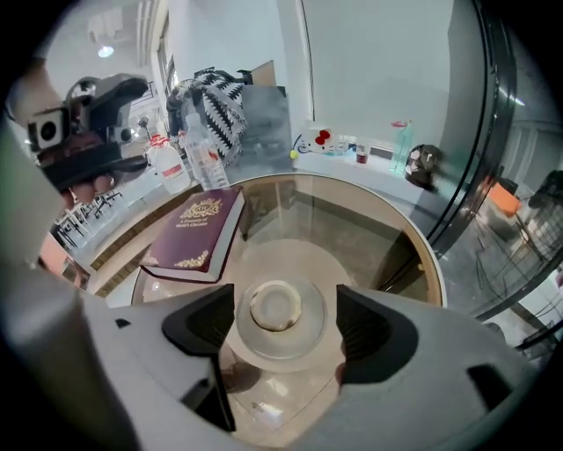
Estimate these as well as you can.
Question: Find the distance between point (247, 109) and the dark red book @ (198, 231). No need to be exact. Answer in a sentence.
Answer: I'd say 62cm.

